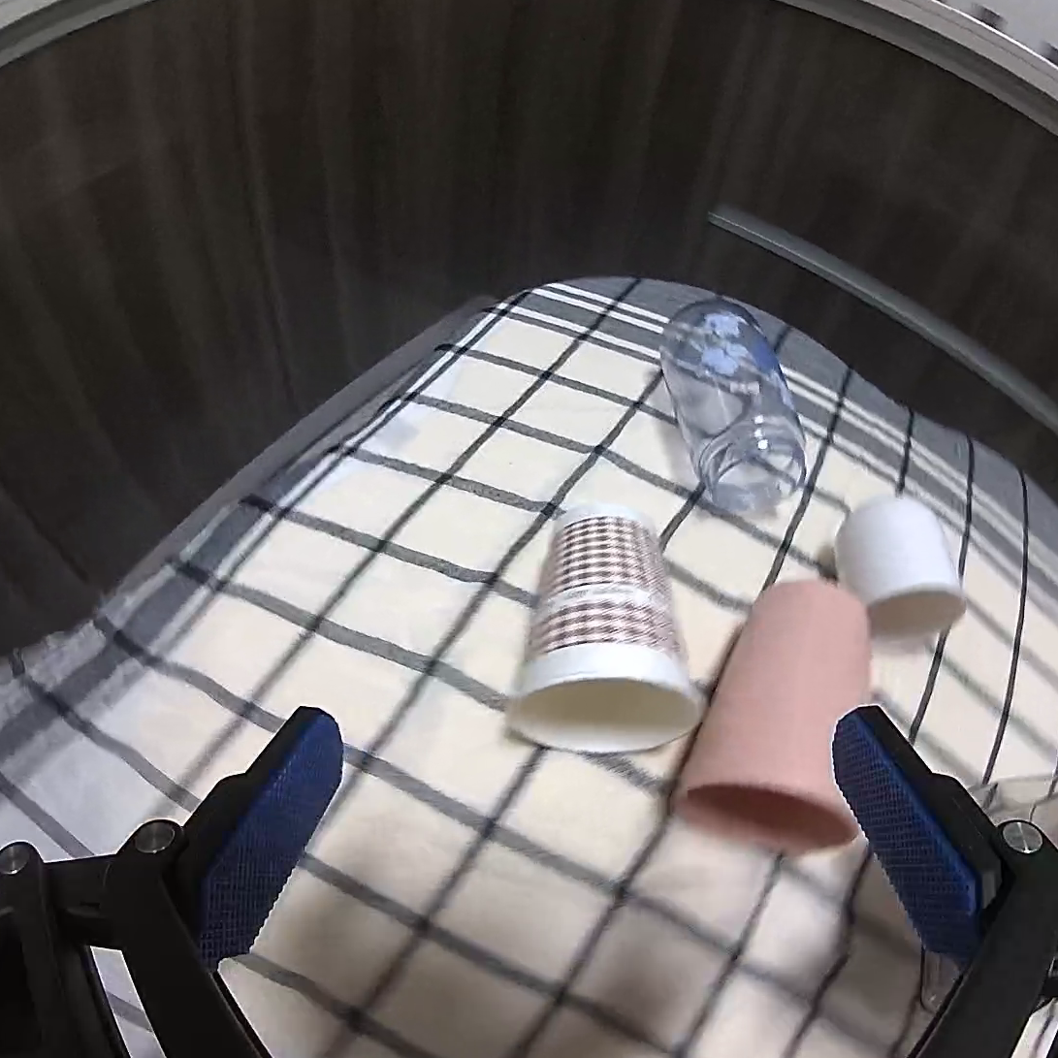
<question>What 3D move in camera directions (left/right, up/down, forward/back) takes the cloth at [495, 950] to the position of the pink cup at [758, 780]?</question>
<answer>0.094 m to the right / 0.080 m up / 0.008 m back</answer>
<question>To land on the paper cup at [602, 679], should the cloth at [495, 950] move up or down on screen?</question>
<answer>up</answer>
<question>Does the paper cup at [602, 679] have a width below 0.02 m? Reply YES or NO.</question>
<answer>NO</answer>
